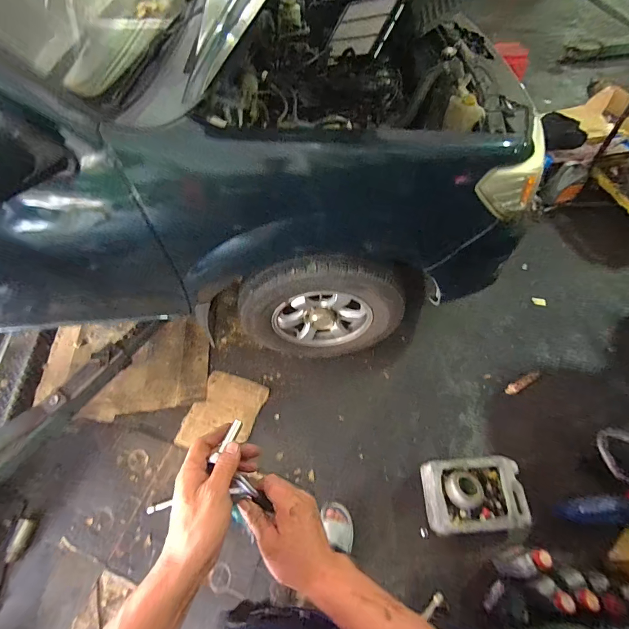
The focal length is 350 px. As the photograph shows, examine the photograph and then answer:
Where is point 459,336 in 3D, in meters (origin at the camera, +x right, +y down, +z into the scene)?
(0.730, 0.112, 1.762)

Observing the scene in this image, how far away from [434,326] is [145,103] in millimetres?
1494

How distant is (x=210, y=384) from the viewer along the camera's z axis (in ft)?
5.581

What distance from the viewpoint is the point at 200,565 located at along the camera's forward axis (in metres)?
0.355

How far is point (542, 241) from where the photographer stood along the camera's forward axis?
6.471 ft

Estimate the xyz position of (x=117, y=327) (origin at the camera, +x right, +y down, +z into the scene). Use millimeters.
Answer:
(-1049, 71, 1866)

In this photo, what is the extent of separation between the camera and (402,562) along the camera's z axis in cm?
127.1

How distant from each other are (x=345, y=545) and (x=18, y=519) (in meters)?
1.271

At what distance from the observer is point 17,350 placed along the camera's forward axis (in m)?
1.758

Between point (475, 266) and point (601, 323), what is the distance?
0.962 metres

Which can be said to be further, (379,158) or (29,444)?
(29,444)

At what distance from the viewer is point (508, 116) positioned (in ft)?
3.498

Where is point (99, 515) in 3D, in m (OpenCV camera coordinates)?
(-0.845, 0.792, 1.377)

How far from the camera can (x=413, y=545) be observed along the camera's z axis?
1.300m

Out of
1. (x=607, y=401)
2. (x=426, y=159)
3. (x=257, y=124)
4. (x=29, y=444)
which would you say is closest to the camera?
(x=257, y=124)

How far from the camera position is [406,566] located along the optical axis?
1267mm

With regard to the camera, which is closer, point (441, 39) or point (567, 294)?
point (441, 39)

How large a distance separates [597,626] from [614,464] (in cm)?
65.7

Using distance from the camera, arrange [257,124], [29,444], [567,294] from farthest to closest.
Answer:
[567,294] > [29,444] > [257,124]

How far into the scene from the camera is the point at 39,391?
1.730 metres

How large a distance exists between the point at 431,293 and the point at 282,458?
3.088 feet

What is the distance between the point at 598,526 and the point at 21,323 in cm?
264.8
